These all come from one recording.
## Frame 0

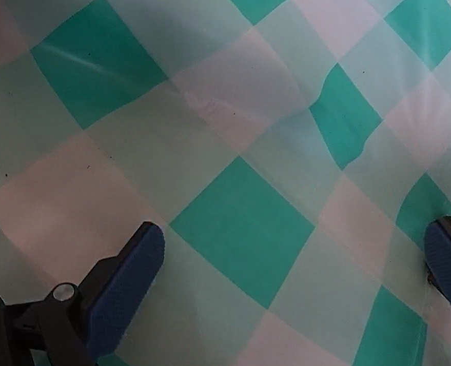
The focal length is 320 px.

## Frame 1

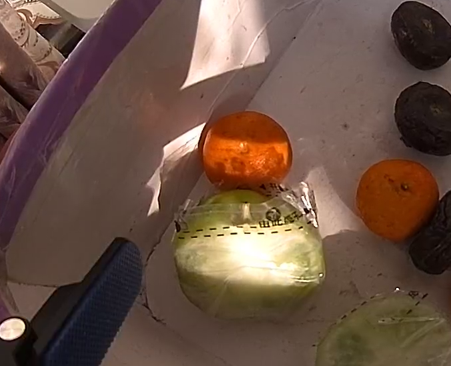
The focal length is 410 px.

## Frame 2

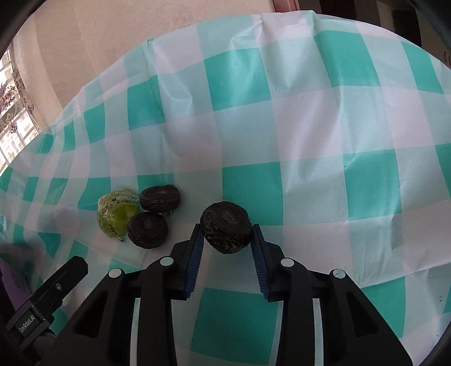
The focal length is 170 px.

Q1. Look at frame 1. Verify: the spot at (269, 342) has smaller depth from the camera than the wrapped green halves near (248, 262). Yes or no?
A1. no

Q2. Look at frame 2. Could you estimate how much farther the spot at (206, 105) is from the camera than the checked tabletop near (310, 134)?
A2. 1 inch

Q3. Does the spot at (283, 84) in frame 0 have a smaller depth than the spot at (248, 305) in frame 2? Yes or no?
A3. no

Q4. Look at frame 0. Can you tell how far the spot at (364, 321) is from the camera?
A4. 6 inches

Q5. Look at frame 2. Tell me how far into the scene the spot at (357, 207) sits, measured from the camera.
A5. 4 inches

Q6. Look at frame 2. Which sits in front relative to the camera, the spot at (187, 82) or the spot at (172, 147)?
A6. the spot at (187, 82)

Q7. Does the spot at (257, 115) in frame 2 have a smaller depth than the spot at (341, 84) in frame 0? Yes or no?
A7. yes

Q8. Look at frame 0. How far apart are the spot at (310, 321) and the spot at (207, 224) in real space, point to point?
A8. 3 inches

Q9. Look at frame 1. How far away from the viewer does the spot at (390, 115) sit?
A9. 8 inches

